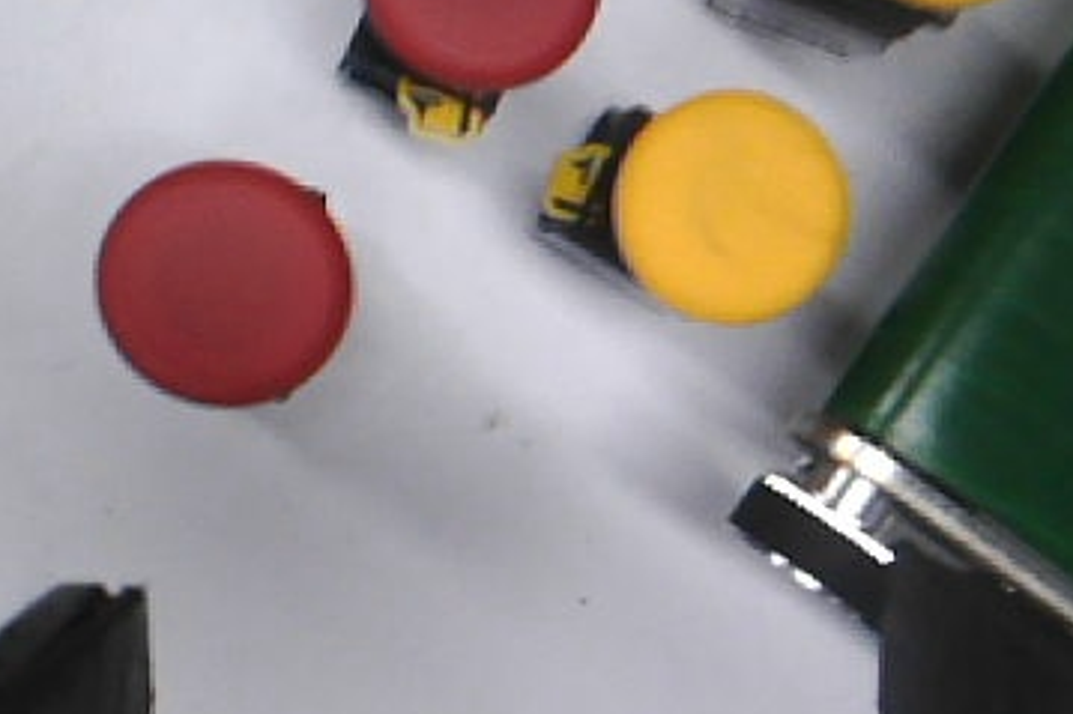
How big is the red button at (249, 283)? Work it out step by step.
Physical span: about 3.7 cm
Edges: (100, 283), (351, 283)
Span in the image = 351 - 100 = 251 px
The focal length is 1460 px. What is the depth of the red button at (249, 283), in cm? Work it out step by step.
Depth = focal length * physical span / span in the image = 1460 * 3.7 / 251 = 21.5 cm
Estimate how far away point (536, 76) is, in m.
0.229
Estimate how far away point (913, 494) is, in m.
0.242
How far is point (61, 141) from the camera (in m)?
0.289
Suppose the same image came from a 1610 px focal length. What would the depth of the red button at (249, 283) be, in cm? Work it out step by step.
Depth = focal length * physical span / span in the image = 1610 * 3.7 / 251 = 23.7 cm
